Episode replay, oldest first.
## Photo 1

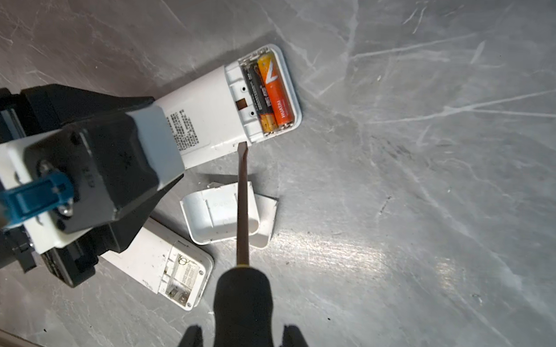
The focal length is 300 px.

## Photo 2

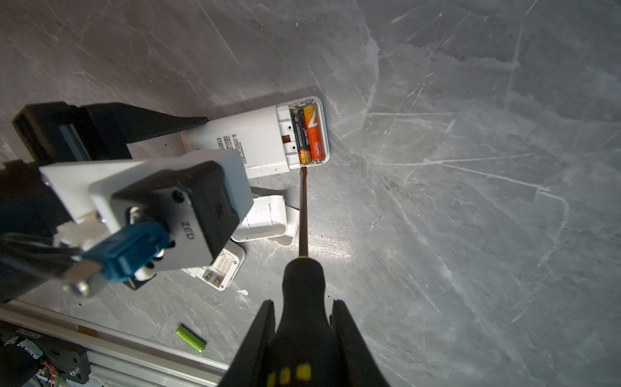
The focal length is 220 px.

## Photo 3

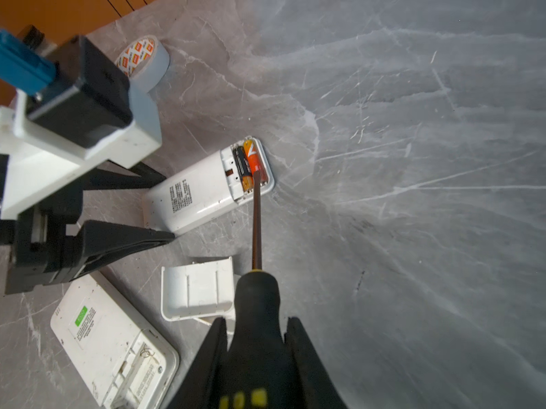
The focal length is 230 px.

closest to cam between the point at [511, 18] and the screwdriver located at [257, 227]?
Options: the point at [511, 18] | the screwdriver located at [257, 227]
the screwdriver located at [257, 227]
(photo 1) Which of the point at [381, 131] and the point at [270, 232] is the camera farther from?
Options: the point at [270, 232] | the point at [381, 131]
the point at [270, 232]
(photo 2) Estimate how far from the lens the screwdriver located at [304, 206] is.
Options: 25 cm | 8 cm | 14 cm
14 cm
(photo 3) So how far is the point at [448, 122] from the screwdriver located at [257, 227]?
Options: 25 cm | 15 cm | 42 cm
15 cm
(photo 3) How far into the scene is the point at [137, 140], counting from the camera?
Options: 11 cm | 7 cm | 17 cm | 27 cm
11 cm
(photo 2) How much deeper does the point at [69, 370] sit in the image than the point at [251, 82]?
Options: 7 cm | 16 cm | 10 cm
16 cm
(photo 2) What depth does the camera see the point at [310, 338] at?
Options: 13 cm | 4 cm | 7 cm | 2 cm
7 cm
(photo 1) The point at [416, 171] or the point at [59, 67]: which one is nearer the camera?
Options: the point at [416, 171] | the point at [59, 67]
the point at [416, 171]
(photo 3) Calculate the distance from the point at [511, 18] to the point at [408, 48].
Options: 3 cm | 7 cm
7 cm
